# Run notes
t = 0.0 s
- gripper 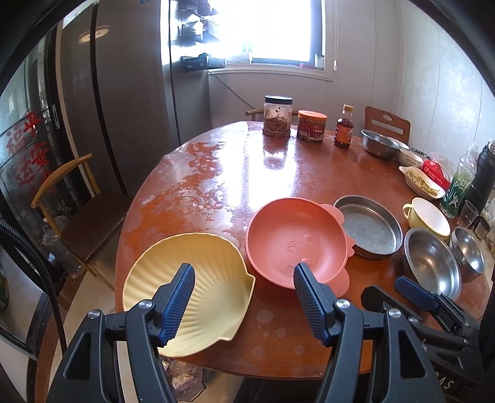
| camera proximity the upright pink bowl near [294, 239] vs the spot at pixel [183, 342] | the spot at pixel [183, 342] |
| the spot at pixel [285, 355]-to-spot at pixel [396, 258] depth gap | 7.8 cm |
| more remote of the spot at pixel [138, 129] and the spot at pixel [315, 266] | the spot at pixel [138, 129] |
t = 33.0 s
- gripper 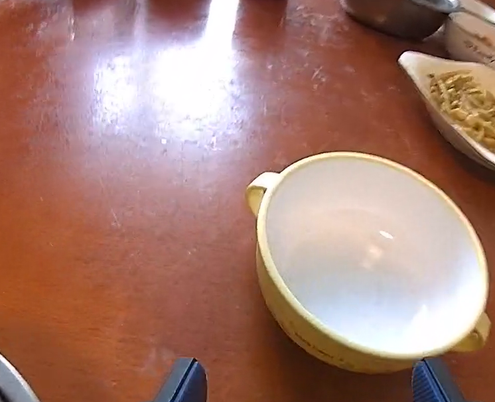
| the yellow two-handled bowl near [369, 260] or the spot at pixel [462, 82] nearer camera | the yellow two-handled bowl near [369, 260] |
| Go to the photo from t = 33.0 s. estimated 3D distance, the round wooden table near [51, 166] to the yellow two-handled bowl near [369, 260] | 19.9 cm |
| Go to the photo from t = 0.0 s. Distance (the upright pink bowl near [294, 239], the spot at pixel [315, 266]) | 5.2 cm |
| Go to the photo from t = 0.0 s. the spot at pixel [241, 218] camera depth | 29.6 cm |
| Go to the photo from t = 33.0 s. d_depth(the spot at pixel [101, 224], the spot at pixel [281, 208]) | 2.8 cm |
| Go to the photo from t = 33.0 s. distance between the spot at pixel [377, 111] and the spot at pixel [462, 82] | 12.4 cm |
